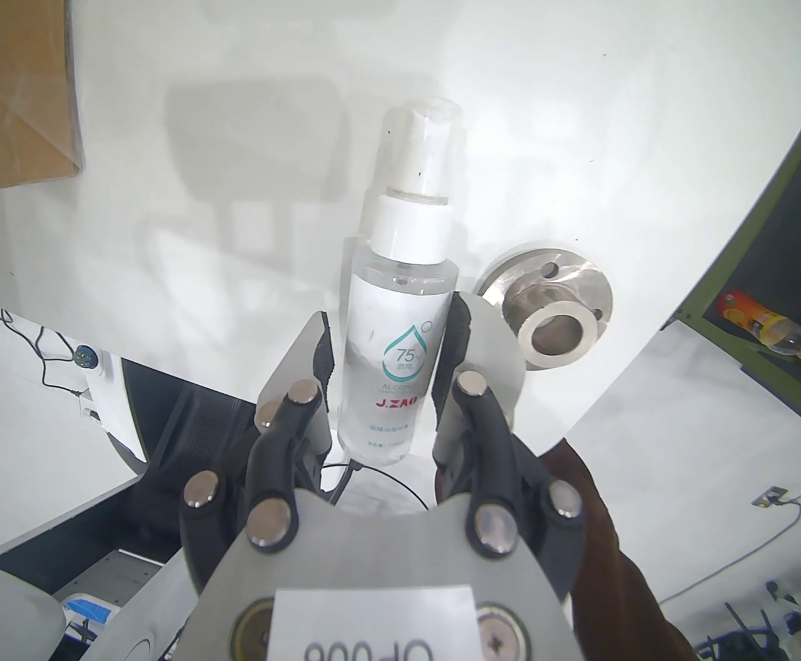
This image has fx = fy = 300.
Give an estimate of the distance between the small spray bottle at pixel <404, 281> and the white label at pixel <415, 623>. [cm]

About 7.9 centimetres.

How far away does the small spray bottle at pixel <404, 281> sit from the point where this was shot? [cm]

About 9.6 centimetres.

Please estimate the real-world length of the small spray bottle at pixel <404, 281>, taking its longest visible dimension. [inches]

About 5.7 inches.

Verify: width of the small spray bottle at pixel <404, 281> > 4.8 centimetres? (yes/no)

No.

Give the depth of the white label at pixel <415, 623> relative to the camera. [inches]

About 1.8 inches.

